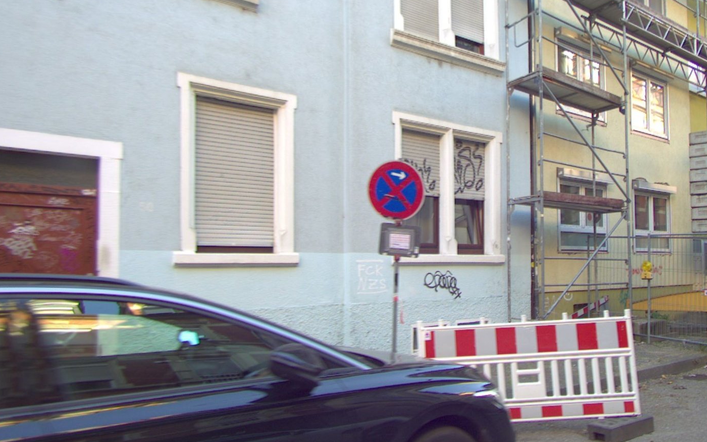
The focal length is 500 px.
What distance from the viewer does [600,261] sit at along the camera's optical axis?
34.4 feet

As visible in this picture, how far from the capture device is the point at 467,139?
873 centimetres

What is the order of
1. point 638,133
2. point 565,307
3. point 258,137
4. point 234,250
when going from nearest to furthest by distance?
point 234,250 < point 258,137 < point 565,307 < point 638,133

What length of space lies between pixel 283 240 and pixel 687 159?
9.85 meters

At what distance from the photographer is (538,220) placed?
9.49 metres

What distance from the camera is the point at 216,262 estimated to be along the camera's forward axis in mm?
6476

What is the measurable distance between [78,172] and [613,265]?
33.5 feet

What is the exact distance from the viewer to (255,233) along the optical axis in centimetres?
695

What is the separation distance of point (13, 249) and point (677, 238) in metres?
13.7

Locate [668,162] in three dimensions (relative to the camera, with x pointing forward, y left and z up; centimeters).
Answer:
(1221, -806, 145)

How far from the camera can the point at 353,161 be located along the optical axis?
7379 millimetres

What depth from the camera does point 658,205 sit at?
12206 millimetres

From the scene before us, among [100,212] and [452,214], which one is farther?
[452,214]

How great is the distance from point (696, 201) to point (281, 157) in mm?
9766

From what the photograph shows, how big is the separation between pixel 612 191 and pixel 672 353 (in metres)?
4.39

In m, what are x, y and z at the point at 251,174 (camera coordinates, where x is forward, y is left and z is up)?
(6.96, 1.36, 0.60)

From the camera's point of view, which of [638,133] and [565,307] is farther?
[638,133]

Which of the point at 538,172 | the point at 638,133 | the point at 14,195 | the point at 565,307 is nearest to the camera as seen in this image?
the point at 14,195

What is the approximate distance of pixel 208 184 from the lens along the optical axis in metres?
6.67

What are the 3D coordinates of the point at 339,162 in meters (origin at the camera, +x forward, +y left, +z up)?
(7.44, 0.19, 0.82)

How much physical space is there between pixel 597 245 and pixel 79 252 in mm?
9568

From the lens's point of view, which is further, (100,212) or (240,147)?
(240,147)

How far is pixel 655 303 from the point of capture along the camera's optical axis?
379 inches
